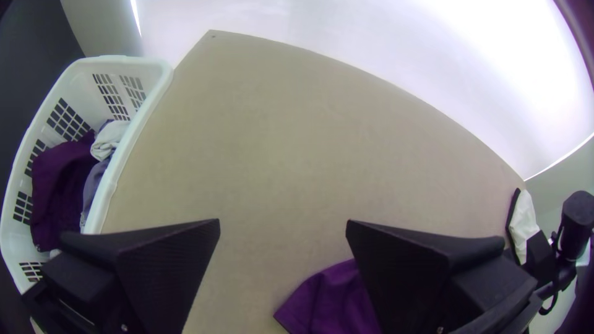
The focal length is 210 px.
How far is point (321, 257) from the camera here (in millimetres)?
243

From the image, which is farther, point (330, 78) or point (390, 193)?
point (330, 78)

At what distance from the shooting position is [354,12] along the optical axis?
358 millimetres

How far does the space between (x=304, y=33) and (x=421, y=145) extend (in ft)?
1.220

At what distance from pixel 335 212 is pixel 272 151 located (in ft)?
0.378

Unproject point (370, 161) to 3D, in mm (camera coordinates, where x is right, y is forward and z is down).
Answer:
(134, 304, -15)

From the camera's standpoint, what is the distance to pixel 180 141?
0.269 m

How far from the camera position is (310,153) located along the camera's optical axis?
0.293 m

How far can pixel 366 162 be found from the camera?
0.302 meters

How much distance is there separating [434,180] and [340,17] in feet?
1.309

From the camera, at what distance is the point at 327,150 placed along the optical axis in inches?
11.73

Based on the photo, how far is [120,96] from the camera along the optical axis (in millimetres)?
401

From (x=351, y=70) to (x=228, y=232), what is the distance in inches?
14.47

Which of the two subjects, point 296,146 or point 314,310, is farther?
point 296,146

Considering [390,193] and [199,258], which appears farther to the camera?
[390,193]

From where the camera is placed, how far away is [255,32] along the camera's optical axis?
0.468m

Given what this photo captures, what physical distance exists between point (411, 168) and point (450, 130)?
20.9cm

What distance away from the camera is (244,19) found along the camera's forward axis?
43.8cm

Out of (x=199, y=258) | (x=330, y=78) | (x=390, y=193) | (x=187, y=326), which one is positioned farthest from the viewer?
(x=330, y=78)

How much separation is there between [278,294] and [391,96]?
399 mm

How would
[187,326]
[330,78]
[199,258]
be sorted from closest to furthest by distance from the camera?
1. [199,258]
2. [187,326]
3. [330,78]

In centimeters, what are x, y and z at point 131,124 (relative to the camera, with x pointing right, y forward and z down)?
(-22.4, 25.4, -7.0)

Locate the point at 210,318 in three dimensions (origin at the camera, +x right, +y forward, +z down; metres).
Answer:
(-0.083, 0.195, 0.172)
